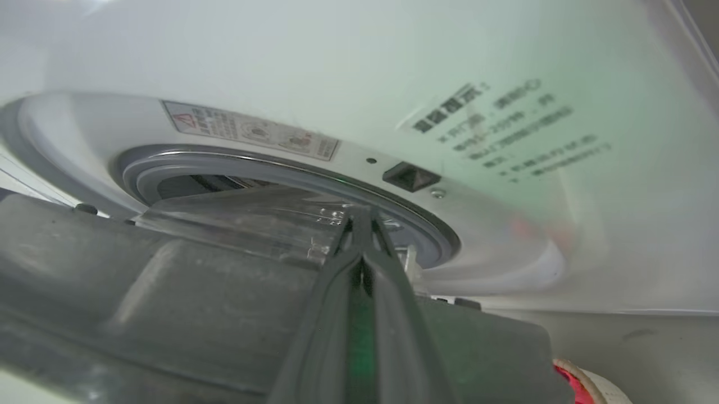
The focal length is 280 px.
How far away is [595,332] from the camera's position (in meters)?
0.427

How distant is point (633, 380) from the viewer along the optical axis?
0.371 metres

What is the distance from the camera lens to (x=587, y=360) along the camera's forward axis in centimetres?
42.1

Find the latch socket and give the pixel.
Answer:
(410,177)

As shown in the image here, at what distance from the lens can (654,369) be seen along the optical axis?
14.05 inches

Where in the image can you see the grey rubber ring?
(140, 177)
